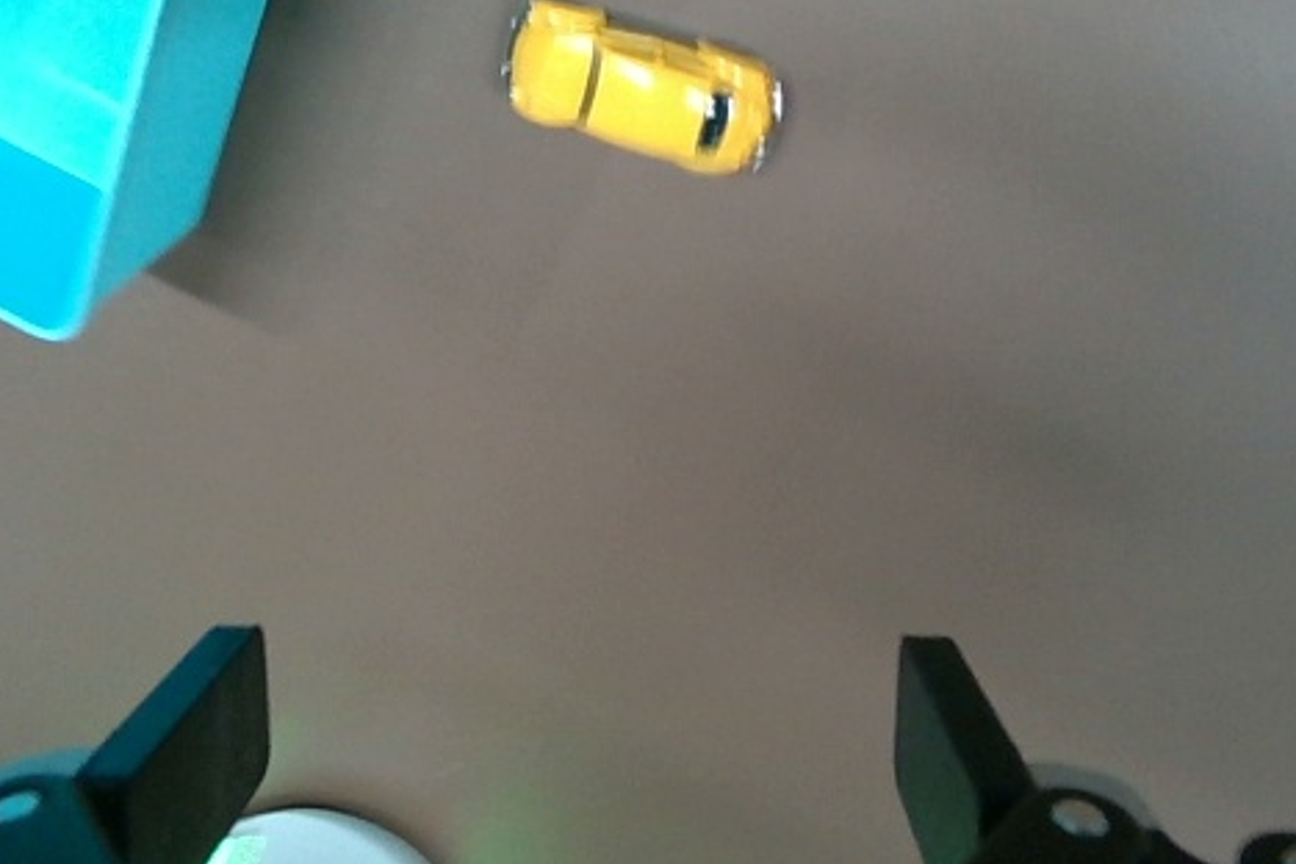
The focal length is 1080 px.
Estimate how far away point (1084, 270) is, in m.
0.442
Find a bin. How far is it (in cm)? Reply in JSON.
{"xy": [170, 137], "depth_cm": 41.7}
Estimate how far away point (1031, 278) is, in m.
0.446
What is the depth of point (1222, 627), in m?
0.492
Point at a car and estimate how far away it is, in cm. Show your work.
Position in the image: (646, 90)
Endpoints: (510, 48), (774, 130)
Size in pixels = sqrt((774 - 510)^2 + (130 - 48)^2) = 276 px
Real size: about 11.0 cm
Distance = focal length * real size / size in pixels = 1080 * 11.0 / 276 = 43.0 cm
